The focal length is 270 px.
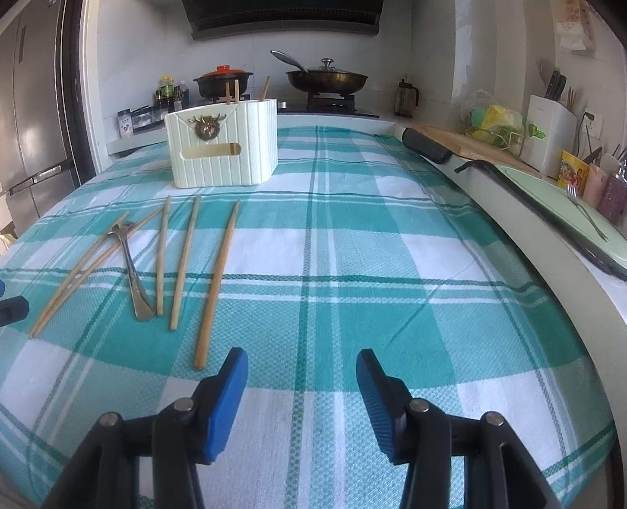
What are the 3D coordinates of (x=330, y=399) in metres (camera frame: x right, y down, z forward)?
(0.010, 0.077, 0.127)

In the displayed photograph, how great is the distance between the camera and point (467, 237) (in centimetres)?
27.8

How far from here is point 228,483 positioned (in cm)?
8.3

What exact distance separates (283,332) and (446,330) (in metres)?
0.115

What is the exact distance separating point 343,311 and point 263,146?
0.909ft

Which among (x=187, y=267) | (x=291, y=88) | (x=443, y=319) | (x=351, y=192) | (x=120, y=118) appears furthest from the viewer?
(x=291, y=88)

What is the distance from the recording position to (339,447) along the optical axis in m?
0.103

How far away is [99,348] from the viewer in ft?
0.445

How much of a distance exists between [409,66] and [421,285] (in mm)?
1354

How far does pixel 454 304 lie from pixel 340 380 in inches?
4.54

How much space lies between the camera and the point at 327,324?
17.1 centimetres

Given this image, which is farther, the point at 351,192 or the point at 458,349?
the point at 351,192

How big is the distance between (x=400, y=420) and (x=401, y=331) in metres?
0.108

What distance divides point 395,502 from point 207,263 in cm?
22.3

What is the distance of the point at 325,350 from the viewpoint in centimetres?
15.4

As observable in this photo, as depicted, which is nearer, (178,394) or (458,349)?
(178,394)

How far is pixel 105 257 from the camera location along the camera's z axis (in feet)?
0.730

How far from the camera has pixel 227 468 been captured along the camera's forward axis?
8.9cm

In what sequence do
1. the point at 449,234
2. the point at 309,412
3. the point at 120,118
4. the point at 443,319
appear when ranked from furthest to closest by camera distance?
the point at 120,118, the point at 449,234, the point at 443,319, the point at 309,412

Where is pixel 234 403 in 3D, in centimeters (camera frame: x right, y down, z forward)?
(-2.9, 5.5, 8.4)

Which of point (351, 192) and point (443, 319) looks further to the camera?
point (351, 192)

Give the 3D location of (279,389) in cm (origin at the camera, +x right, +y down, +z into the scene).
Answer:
(-1.8, 7.3, 13.0)

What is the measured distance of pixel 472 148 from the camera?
1.290 ft
